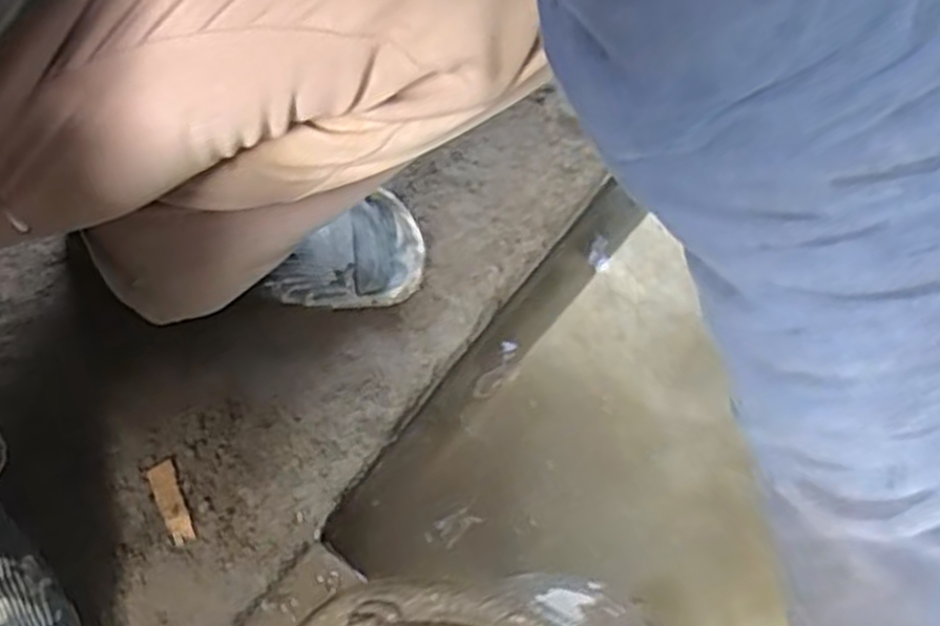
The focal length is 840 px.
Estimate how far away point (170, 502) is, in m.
0.593
